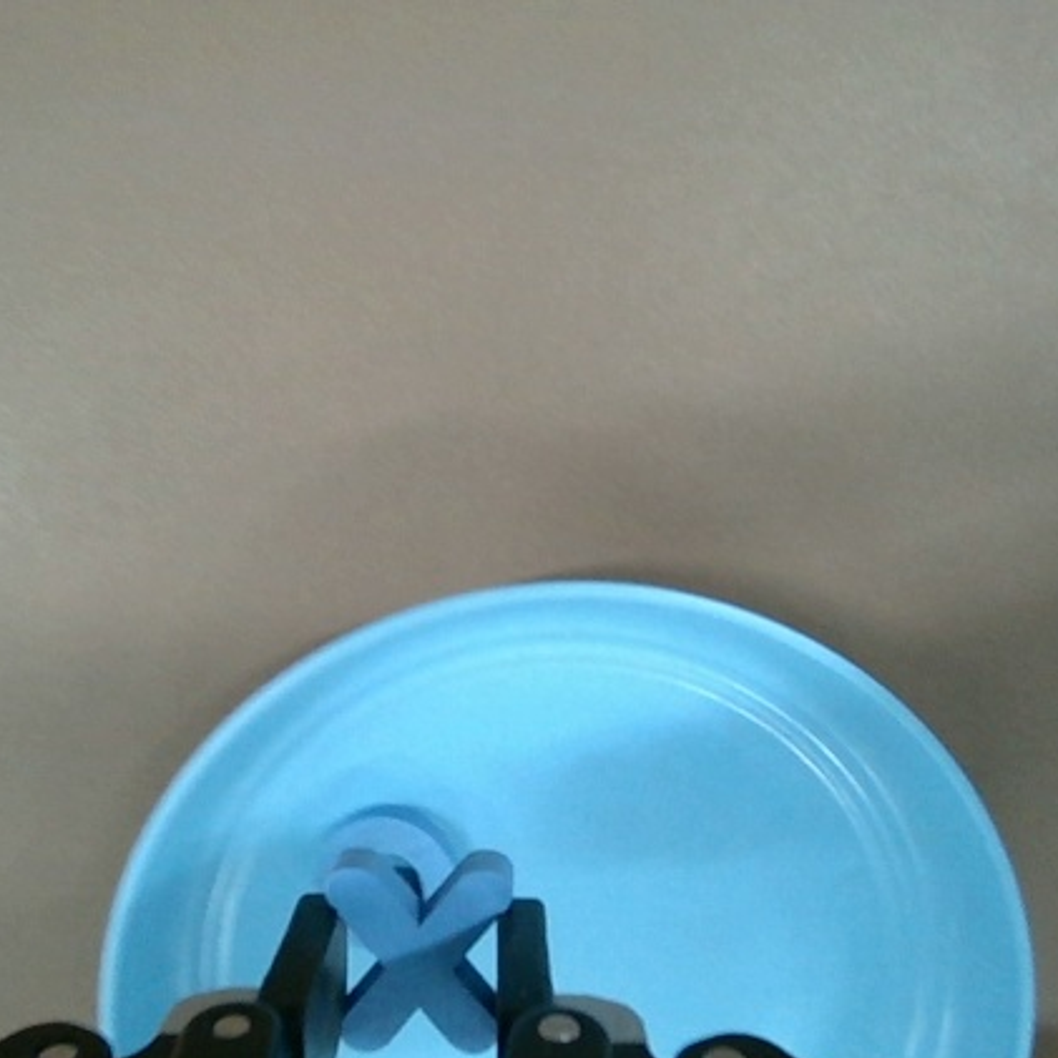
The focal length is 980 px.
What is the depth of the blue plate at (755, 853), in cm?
19.8
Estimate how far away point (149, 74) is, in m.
0.196
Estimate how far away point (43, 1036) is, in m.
0.111
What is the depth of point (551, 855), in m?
0.221
